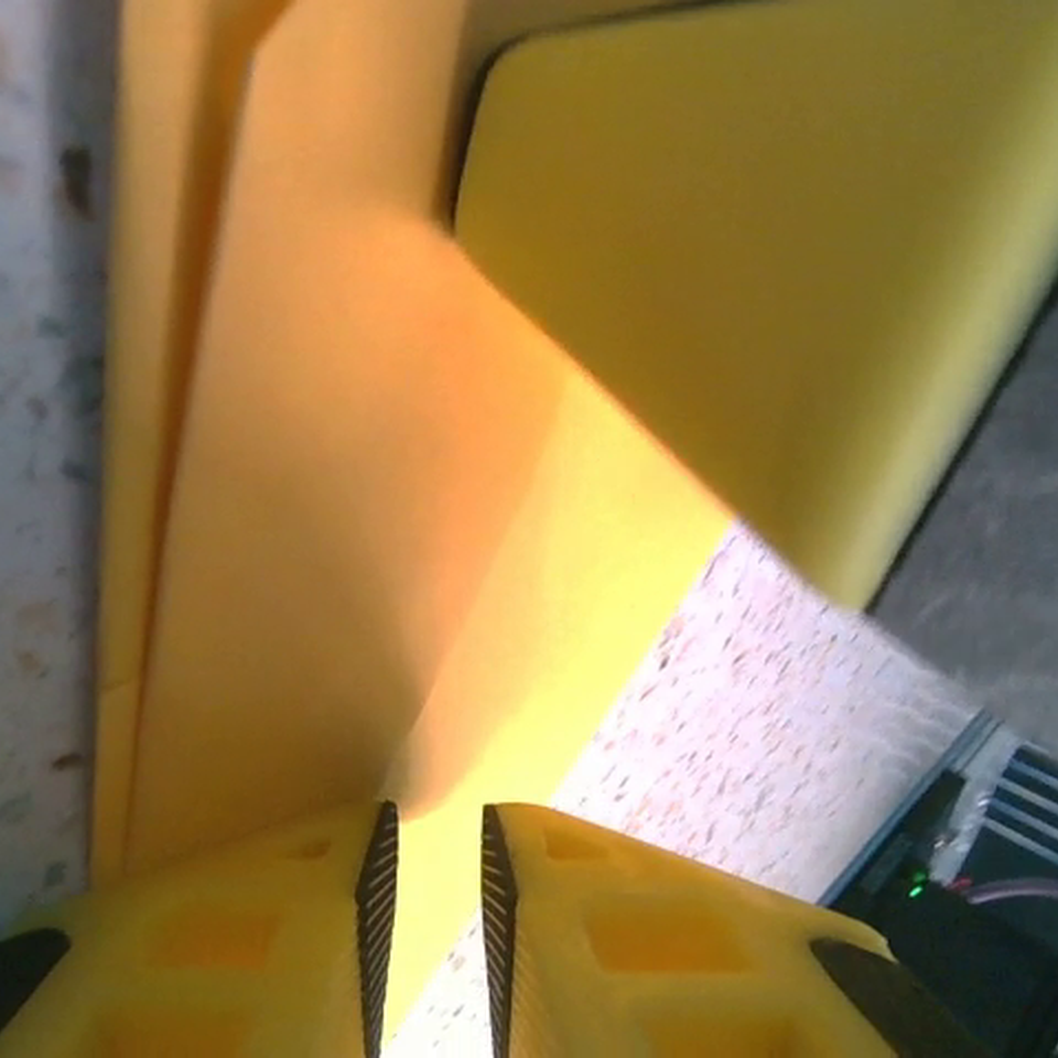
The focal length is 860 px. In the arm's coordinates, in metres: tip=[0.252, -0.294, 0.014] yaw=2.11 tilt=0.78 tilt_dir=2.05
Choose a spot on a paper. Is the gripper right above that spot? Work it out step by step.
Paper: at (355, 486)
Where the gripper would land: (402, 816)
Offset right in the image ≈ -0.005 m
Offset up in the image ≈ 0.044 m
Image right, in the arm's axes = (cos(yaw), sin(yaw)) = (cos(2.11), sin(2.11)) = (-0.513, 0.858)
Image up, in the arm's axes = (-sin(yaw), cos(yaw)) = (-0.858, -0.513)
Move = offset right × image right + offset up × image up = -0.005 × (-0.513, 0.858) + 0.044 × (-0.858, -0.513) = (-0.035, -0.027) m
Goal = tip + move = (0.252, -0.294) + (-0.035, -0.027) = (0.217, -0.321) m
Length of the move = √((-0.035)² + (-0.027)²) = 0.044 m
Lined up (within 0.02 m)? 0.044 ≥ 0.02, so no
